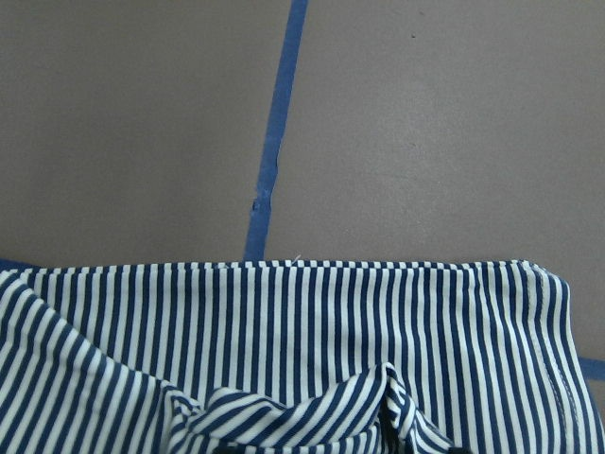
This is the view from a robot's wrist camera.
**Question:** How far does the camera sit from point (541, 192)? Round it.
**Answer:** 25 centimeters

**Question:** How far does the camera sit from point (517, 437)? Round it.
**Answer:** 19 centimeters

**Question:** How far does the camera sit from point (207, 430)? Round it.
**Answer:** 17 centimeters

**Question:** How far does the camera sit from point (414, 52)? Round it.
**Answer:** 27 centimeters

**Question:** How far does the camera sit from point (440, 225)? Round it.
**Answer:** 23 centimeters

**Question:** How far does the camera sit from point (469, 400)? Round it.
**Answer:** 20 centimeters

